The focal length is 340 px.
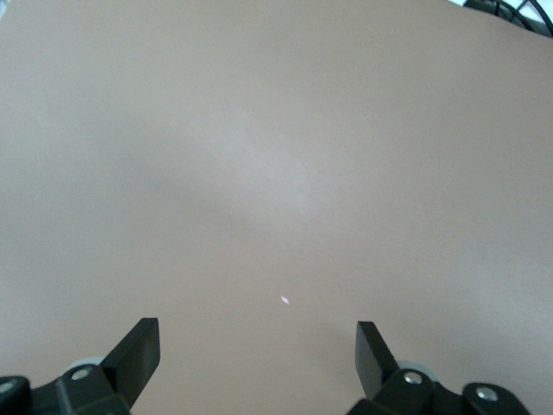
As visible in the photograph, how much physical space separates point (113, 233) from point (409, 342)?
1.360ft

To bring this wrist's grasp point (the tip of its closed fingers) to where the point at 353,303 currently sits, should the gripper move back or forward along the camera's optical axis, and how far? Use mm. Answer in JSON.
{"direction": "forward", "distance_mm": 228}

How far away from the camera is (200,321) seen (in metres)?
0.436

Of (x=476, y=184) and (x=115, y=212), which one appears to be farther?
(x=115, y=212)

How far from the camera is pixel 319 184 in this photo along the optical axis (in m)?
0.414

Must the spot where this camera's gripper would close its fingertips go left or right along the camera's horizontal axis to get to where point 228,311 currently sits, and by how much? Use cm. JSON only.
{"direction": "left", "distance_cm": 5.4}

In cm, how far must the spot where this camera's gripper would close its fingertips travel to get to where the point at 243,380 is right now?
29.5

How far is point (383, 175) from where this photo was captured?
39.7 cm

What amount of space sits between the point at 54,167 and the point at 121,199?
136mm

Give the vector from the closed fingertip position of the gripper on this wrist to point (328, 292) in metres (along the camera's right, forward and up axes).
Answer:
(0.070, 0.236, -0.035)

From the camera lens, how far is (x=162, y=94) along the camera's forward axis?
1.568 ft

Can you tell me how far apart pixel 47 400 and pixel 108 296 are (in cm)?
41.6

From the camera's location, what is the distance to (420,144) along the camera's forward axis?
390mm

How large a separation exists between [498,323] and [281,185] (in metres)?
0.287

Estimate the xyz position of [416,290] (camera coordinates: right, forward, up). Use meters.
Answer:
(0.156, 0.378, -0.089)

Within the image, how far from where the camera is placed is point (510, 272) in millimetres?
357

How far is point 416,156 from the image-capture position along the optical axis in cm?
39.0

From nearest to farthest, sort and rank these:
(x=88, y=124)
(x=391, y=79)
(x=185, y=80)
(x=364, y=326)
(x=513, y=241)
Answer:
(x=364, y=326) → (x=513, y=241) → (x=391, y=79) → (x=185, y=80) → (x=88, y=124)

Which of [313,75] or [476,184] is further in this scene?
[313,75]

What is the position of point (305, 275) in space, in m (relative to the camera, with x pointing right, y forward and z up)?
(0.032, 0.409, -0.078)

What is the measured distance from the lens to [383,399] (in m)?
0.090

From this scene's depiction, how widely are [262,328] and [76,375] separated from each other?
0.330m

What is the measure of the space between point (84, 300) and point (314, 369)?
0.341m

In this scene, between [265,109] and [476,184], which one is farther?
[265,109]

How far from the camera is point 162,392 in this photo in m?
0.441

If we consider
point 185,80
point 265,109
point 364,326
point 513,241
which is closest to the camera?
point 364,326

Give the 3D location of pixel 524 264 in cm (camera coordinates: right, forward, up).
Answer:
(26.2, 35.4, -5.7)
